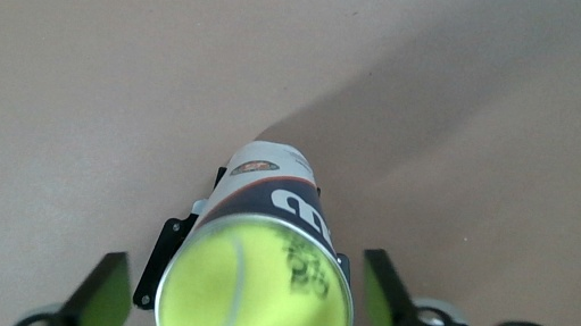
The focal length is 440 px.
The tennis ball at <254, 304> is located 1.8 cm from the end effector's fingertips.
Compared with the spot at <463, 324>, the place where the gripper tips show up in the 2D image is higher.
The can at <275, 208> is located 3.4 cm from the end effector's fingertips.
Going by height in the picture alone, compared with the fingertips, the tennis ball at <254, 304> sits lower.
